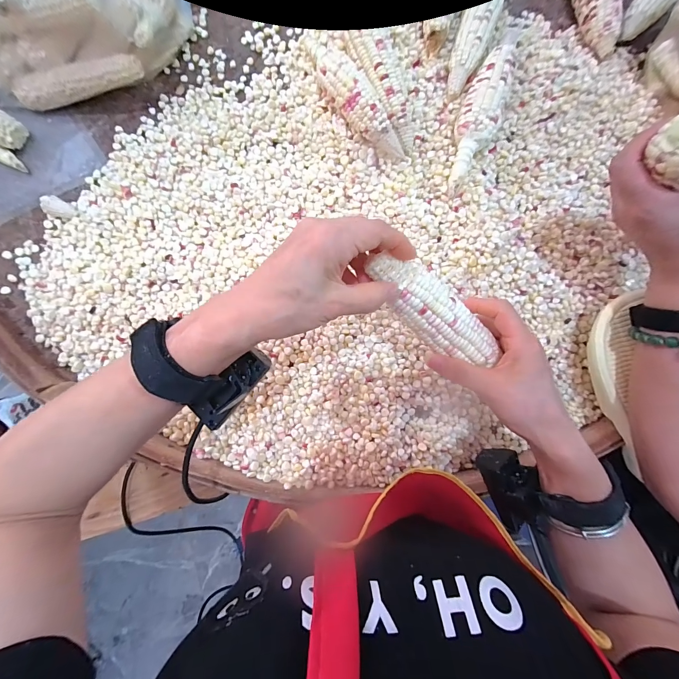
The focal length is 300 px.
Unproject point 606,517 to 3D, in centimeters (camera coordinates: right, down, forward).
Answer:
(20.0, 13.3, 22.9)

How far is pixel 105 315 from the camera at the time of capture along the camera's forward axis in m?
0.377

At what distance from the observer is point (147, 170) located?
1.330 ft

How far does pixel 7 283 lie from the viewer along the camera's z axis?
0.390 m

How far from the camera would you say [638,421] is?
0.321 metres

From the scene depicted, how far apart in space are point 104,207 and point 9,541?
0.380m

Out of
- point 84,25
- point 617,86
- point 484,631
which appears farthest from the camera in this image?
point 617,86

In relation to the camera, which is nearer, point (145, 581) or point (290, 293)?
point (290, 293)

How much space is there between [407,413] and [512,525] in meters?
0.151

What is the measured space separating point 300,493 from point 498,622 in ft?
0.773

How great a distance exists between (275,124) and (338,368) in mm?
342

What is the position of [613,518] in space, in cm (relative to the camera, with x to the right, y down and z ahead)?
(20.6, 13.4, 22.9)

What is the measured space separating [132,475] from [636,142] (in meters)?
0.642

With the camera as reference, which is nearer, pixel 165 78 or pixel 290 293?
pixel 290 293

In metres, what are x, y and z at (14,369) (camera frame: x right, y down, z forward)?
(-0.350, 0.032, 0.328)

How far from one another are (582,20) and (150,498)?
89.0cm

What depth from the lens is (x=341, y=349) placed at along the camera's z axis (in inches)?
14.88

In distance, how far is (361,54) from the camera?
1.200 feet

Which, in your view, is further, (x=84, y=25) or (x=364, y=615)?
(x=84, y=25)

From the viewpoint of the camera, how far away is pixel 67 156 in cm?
40.7

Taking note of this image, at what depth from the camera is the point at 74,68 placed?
0.371 metres

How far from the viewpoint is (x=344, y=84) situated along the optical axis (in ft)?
1.163

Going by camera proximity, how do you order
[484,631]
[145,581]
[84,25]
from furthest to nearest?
[145,581] → [84,25] → [484,631]
